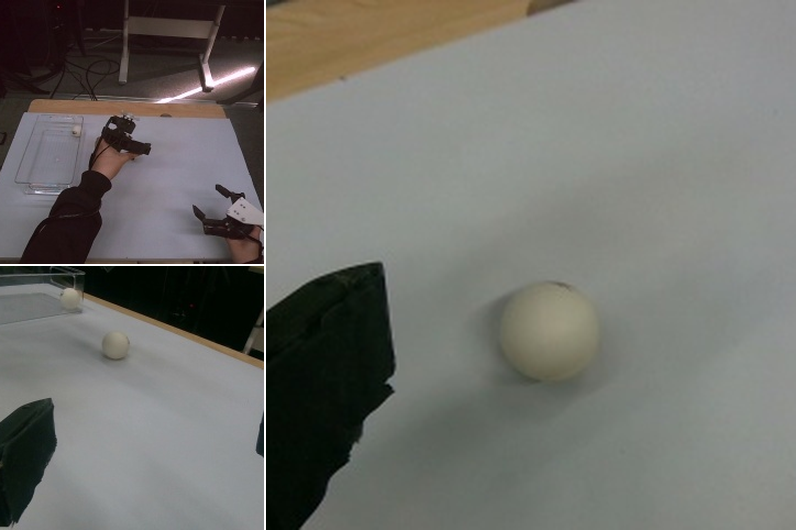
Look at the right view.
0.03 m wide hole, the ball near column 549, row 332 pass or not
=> no
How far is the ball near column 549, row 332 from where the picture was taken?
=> 18.0 cm
